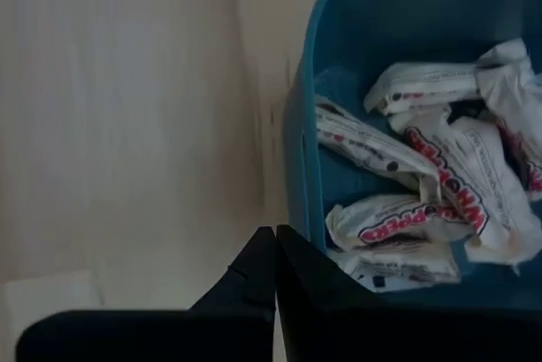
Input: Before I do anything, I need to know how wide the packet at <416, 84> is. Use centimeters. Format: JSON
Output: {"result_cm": 2.0}
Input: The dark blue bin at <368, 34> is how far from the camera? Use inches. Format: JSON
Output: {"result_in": 5.5}
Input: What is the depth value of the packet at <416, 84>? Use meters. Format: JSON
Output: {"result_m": 0.147}
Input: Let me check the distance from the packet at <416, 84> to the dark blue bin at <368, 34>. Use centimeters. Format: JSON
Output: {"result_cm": 3.2}
